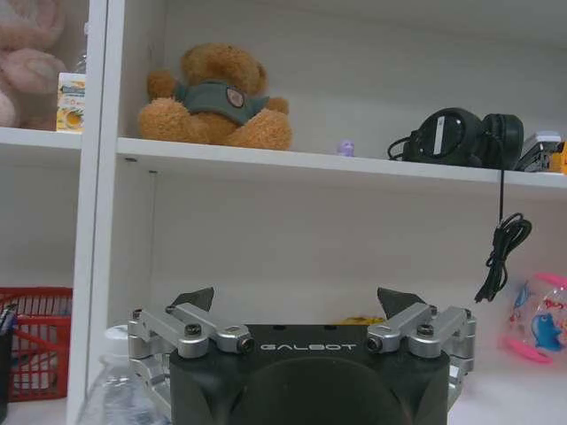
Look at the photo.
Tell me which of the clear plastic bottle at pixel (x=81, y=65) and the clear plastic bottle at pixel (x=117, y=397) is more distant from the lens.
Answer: The clear plastic bottle at pixel (x=81, y=65), I'd say.
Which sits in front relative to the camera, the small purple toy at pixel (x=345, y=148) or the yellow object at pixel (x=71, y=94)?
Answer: Pretty sure it's the yellow object.
